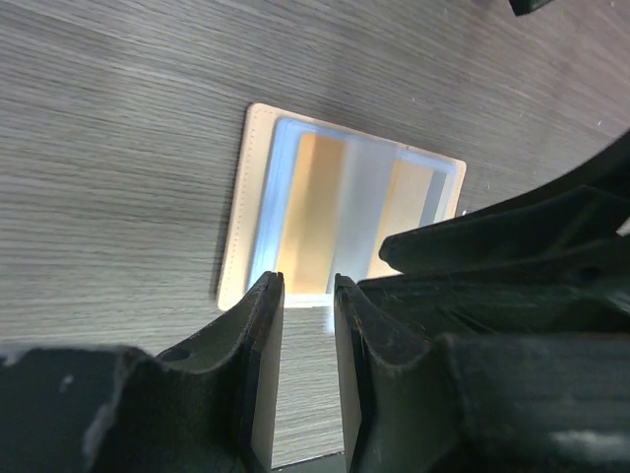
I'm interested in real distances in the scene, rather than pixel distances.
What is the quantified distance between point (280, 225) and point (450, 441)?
16.9cm

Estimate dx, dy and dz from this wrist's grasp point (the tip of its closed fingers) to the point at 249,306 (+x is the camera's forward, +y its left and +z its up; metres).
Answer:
(-0.042, 0.015, -0.001)

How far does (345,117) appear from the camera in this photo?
0.684 feet

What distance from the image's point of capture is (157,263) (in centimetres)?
18.0

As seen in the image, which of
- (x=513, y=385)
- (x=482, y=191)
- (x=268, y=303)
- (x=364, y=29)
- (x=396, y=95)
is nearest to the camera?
(x=513, y=385)

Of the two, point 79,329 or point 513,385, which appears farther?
point 79,329

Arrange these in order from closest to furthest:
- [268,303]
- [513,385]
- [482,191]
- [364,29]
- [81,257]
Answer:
[513,385] → [268,303] → [81,257] → [364,29] → [482,191]

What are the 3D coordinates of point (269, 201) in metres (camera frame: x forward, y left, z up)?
(0.194, 0.023, 0.019)

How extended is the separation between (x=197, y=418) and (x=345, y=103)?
18.5 cm

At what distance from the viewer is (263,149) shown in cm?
18.8

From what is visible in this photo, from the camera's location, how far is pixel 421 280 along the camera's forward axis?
0.134 meters

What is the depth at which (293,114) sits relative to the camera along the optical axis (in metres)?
0.191

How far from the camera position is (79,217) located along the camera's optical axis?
0.522ft

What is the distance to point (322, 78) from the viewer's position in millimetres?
196

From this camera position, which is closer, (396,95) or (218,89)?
(218,89)

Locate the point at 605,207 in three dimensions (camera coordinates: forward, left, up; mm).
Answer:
(135, -102, 11)

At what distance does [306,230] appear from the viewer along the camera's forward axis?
0.214m

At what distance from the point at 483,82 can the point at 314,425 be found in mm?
255

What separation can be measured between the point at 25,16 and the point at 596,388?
0.185 m

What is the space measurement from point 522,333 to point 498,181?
196 millimetres

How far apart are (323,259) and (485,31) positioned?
177 millimetres

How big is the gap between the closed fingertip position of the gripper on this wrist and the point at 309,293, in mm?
77

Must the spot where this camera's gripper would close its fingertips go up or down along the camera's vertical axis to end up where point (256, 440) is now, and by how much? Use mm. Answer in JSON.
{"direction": "down", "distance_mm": 25}

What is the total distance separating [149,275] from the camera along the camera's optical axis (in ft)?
0.590

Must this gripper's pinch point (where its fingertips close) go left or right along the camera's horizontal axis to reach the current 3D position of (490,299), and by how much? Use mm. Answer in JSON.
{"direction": "right", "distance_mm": 59}

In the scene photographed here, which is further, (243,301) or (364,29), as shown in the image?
(364,29)

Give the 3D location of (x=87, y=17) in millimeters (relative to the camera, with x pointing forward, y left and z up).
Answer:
(143, 85, 83)
